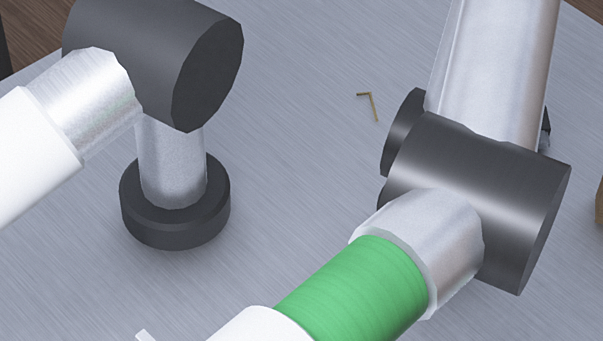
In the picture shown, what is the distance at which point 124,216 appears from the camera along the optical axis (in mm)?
966

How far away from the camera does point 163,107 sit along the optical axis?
63.5 cm

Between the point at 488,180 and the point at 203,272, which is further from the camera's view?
the point at 203,272

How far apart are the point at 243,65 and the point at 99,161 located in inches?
6.90

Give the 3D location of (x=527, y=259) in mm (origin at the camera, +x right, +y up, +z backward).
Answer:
(114, -45, -588)

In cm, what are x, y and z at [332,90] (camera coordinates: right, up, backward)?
(2.9, 7.5, -109.4)

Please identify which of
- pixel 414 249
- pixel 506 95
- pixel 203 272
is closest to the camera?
pixel 414 249

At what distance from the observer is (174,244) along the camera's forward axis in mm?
957

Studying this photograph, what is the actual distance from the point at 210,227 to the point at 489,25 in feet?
1.22

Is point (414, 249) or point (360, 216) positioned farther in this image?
point (360, 216)

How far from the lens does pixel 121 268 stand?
955 mm

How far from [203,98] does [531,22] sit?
191 millimetres

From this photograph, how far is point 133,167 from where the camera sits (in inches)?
38.60

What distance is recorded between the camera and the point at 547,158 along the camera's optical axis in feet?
2.01

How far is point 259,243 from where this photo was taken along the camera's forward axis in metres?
0.98

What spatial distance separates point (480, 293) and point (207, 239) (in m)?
0.23

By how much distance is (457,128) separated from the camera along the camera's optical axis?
0.62 meters

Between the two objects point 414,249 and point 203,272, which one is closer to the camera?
point 414,249

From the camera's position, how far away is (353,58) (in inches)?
44.20

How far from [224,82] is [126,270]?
1.063ft

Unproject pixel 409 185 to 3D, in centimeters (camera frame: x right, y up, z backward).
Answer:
(5.6, -0.8, -60.4)

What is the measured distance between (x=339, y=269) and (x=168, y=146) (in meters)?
0.36

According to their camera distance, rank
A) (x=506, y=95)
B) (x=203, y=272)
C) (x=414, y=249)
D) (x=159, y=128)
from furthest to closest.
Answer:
(x=203, y=272), (x=159, y=128), (x=506, y=95), (x=414, y=249)
